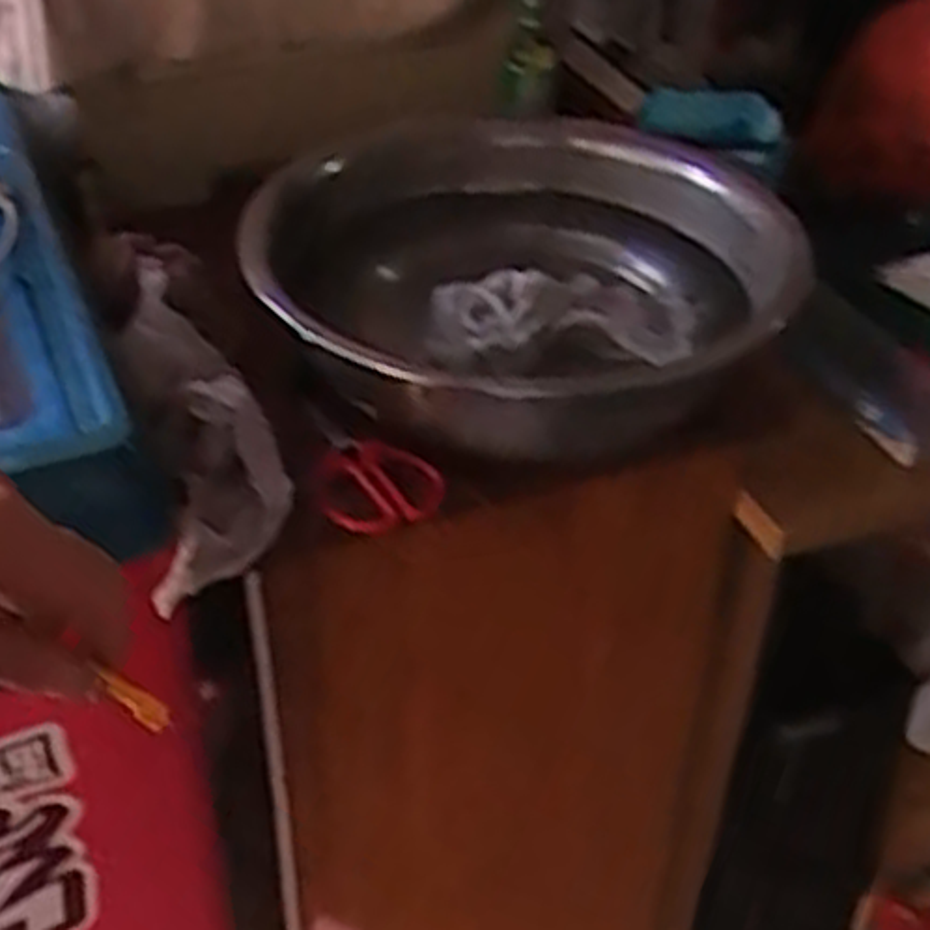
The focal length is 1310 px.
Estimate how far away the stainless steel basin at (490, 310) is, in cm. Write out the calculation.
Opposite edges: (241, 275), (815, 275)
Actual size ≈ 37.2 cm
Size in the image = 815 - 241 = 574 px
Depth = focal length * actual size / size in the image = 1310 * 37.2 / 574 = 84.9 cm
